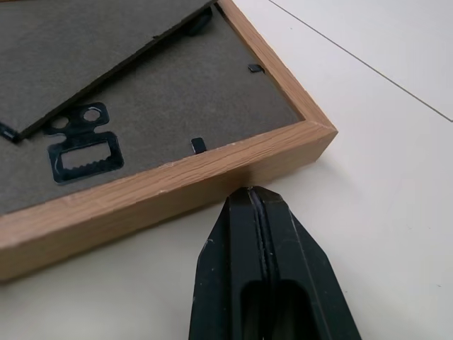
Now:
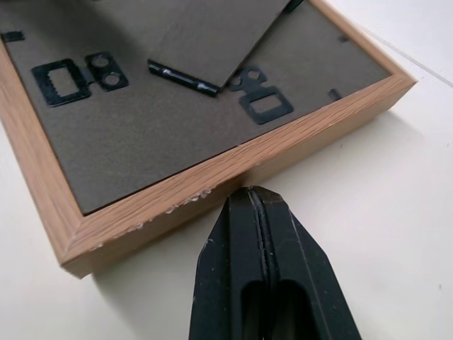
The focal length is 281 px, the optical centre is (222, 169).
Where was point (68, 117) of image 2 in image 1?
out of view
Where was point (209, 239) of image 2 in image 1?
on the gripper
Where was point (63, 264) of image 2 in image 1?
out of view
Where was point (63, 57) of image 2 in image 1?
out of view
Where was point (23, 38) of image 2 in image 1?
out of view
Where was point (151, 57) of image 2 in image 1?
out of view
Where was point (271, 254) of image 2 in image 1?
on the gripper
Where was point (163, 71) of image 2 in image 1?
out of view
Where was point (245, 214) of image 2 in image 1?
on the gripper
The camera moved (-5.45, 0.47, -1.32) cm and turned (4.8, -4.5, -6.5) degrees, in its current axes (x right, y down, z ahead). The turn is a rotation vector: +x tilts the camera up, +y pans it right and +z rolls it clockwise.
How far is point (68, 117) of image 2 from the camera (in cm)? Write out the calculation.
Match in image 1: out of view, so can't triangulate
Estimated depth ~ 9.0 cm
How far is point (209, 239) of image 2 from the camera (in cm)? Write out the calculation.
Match in image 1: it moves with the camera, so can't triangulate
Estimated depth ~ 7.1 cm
